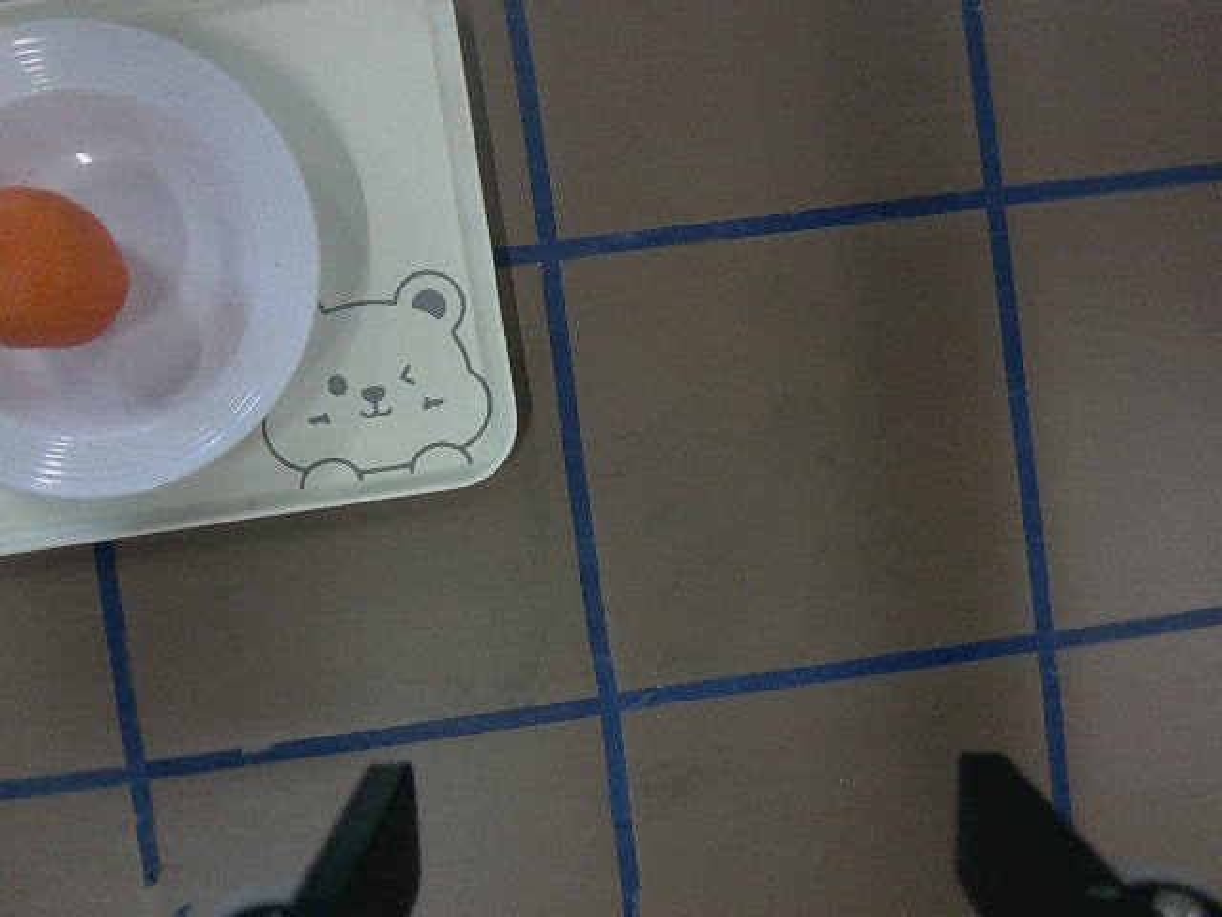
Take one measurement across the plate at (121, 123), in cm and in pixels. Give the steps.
Real size ≈ 21.5 cm
Edges: (159, 37), (159, 486)
Apparent size = 486 - 37 = 449 px
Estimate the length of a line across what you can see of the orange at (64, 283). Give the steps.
Real size ≈ 6.7 cm
Edges: (64, 197), (64, 346)
Apparent size = 346 - 197 = 149 px
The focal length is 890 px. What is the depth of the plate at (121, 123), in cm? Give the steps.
Distance from the camera = focal length · real size / apparent size = 890 · 21.5 / 449 = 42.6 cm
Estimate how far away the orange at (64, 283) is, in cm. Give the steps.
Distance from the camera = focal length · real size / apparent size = 890 · 6.7 / 149 = 40.0 cm
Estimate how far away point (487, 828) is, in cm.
46.9
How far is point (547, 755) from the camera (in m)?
0.469
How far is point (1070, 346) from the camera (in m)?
0.473
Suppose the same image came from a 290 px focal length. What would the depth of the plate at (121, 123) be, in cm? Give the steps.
Distance from the camera = focal length · real size / apparent size = 290 · 21.5 / 449 = 13.9 cm
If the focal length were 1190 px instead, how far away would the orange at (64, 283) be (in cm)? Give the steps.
Distance from the camera = focal length · real size / apparent size = 1190 · 6.7 / 149 = 53.5 cm
